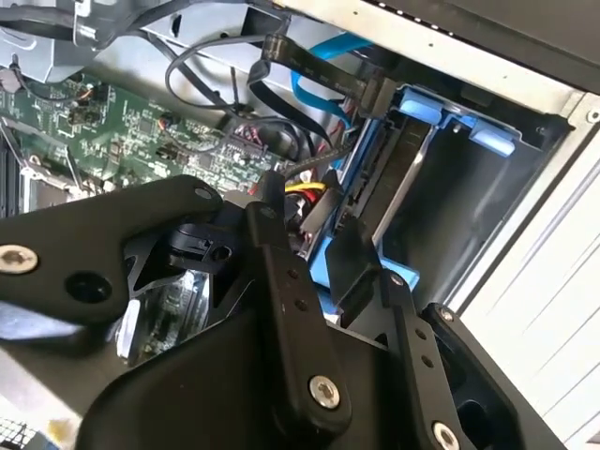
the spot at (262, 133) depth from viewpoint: 0.304 m
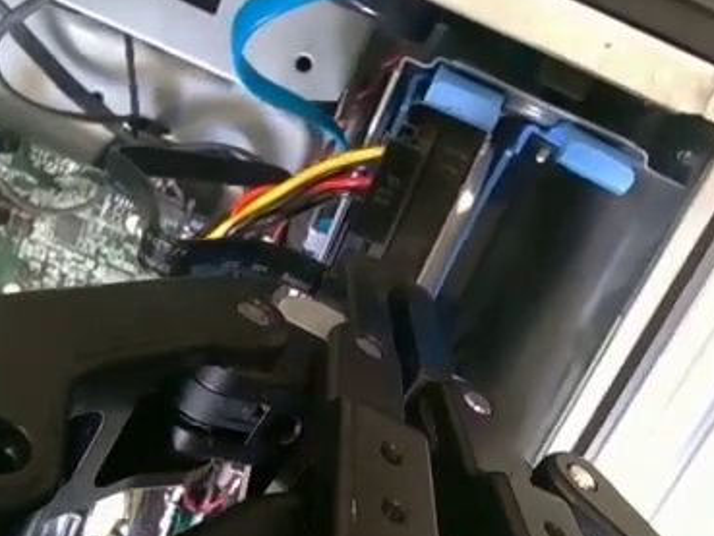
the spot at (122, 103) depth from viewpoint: 0.321 m
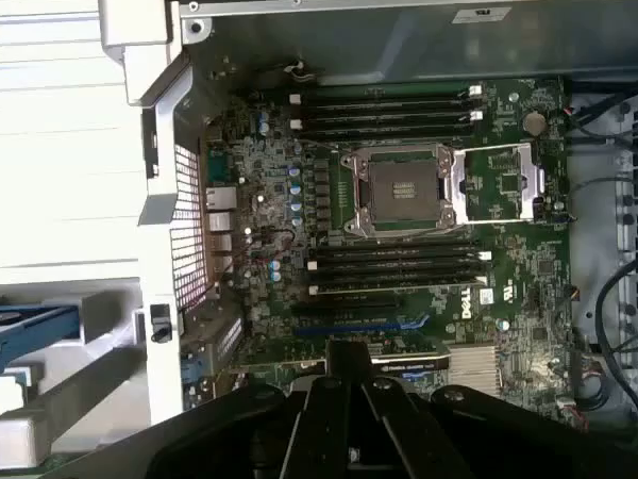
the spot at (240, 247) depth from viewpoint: 0.349 m
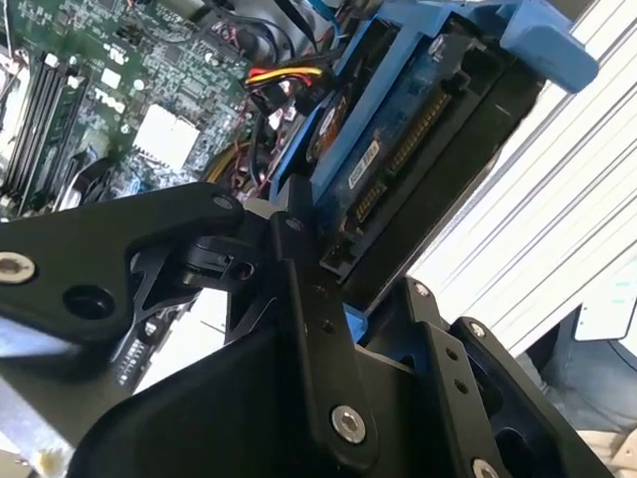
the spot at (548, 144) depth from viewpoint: 0.382 m
